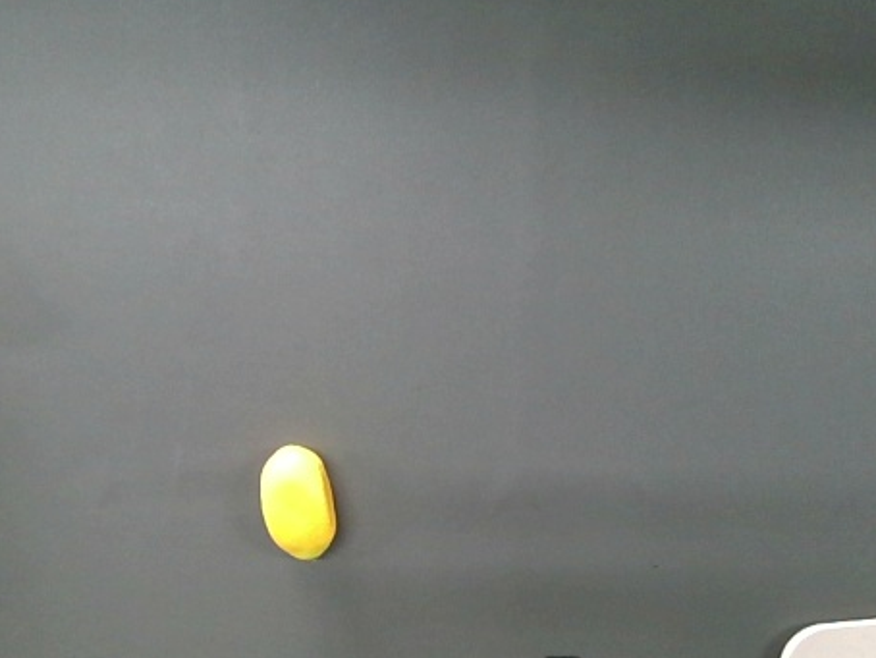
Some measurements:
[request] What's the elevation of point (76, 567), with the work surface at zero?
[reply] 0.000 m
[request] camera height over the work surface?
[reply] 0.547 m
